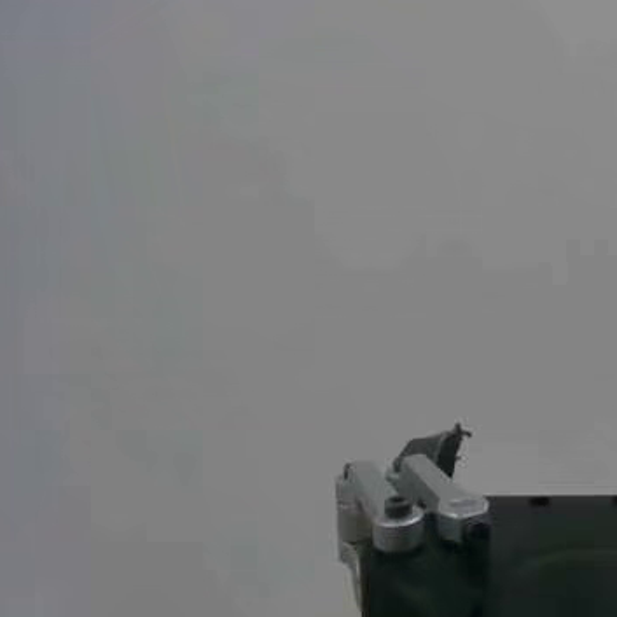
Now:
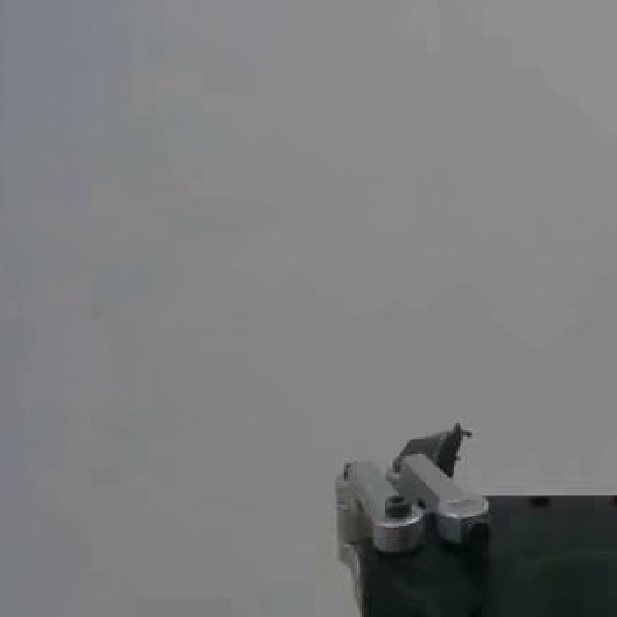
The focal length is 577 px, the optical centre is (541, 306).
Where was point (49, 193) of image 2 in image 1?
[15, 131]
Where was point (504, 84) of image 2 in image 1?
[492, 42]
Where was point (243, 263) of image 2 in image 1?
[219, 213]
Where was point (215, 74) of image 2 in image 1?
[193, 16]
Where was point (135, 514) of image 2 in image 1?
[103, 463]
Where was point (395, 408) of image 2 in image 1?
[370, 366]
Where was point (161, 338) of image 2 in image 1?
[132, 286]
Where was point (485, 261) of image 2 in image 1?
[465, 221]
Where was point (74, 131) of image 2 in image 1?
[42, 68]
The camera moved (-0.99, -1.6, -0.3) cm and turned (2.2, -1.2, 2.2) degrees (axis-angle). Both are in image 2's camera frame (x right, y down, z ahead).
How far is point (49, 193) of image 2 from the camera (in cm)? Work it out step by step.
Match in image 1: (15, 131)
Lens distortion: too large to triangulate
Estimated depth ≈ 63.8 cm
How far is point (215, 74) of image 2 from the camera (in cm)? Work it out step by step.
Match in image 1: (193, 16)
Lens distortion: small
With the camera's turn undone = (193, 16) rotated by (-2.2, 1.2, -2.2) degrees = (205, 59)
Disparity in y = 59 − 74 = -15 px
Pixels from centre = 59 − 306 = -247 px
Depth = (focal length × move down − pixels from centre × move ahead) ÷ disparity = (577 × (-1.6) − (-247) × (-0.3)) ÷ (-15) = (-923.2 − 74.1) ÷ (-15) = -997.3 ÷ (-15) = 66.5 cm
